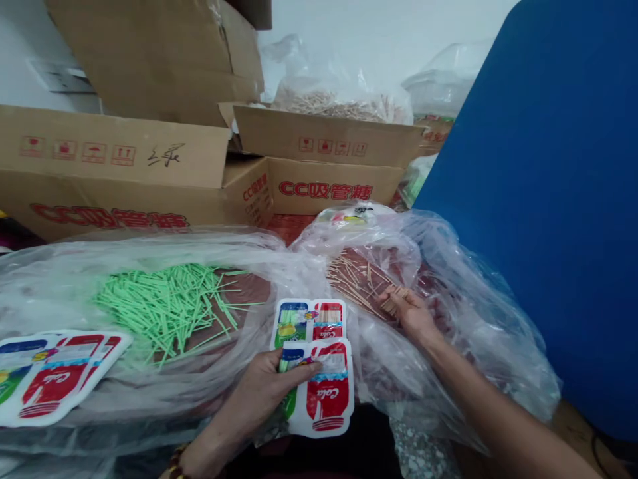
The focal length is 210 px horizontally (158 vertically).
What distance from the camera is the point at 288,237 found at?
673mm

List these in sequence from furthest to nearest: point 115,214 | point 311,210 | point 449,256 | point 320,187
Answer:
point 311,210 > point 320,187 > point 115,214 > point 449,256

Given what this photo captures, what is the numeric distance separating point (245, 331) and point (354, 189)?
0.583 m

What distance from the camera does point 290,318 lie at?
0.378 m

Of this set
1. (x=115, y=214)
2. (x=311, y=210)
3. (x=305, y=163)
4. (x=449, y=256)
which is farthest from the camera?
(x=311, y=210)

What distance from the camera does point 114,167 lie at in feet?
1.264

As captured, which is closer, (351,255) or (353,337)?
(353,337)

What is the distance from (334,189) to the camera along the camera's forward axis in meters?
0.677

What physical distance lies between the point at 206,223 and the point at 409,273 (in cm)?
47.0

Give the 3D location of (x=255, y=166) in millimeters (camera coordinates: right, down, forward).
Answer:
(-152, -235, 522)

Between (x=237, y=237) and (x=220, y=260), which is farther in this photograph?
(x=237, y=237)

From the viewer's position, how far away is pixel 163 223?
1.525ft

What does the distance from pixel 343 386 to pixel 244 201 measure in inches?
18.07

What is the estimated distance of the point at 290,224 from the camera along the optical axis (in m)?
0.730

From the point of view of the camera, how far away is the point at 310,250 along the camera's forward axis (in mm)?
479

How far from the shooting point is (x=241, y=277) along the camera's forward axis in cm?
50.1

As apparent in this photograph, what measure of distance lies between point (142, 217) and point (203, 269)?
18.5cm

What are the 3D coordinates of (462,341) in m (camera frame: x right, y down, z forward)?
(0.267, 0.251, 0.365)

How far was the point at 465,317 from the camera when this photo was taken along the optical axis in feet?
1.225

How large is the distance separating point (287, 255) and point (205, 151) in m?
0.282

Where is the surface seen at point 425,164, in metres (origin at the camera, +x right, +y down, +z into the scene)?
(0.334, -0.313, 0.635)

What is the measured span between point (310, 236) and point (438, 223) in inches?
11.78

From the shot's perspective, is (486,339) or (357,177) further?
(357,177)
